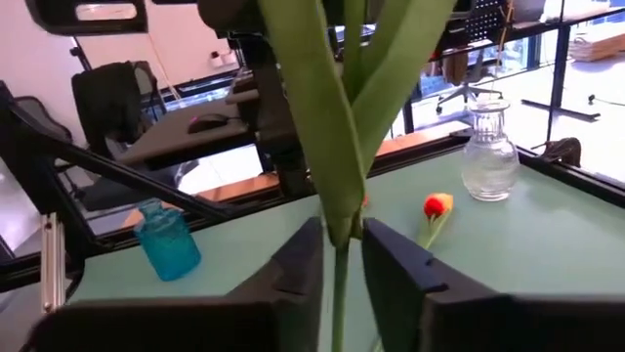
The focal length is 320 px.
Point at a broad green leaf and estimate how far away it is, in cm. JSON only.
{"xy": [294, 18], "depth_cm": 6.5}
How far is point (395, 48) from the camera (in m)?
0.073
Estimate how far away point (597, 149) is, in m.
2.098
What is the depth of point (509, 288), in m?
0.310
